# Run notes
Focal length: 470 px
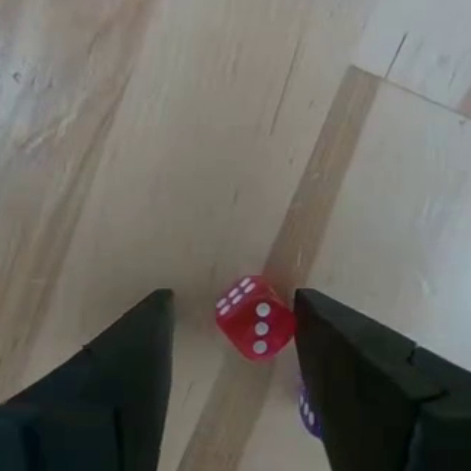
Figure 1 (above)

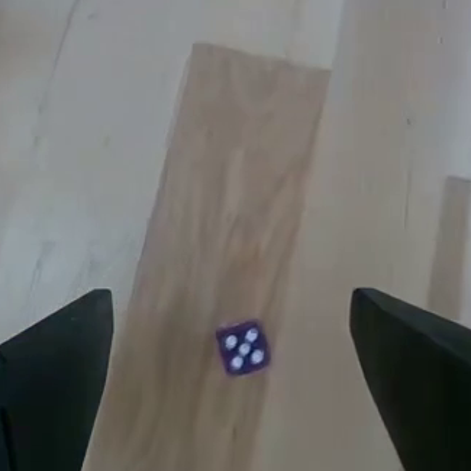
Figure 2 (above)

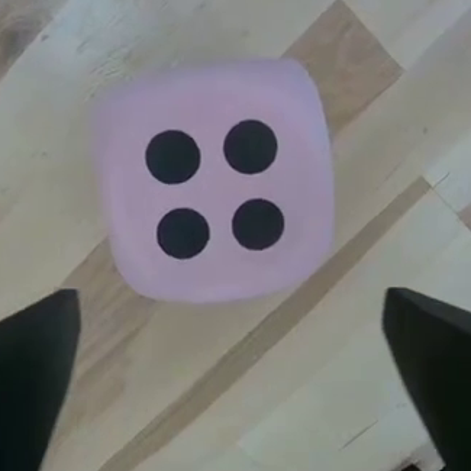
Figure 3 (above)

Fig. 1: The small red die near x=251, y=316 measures 1.8 centimeters across.
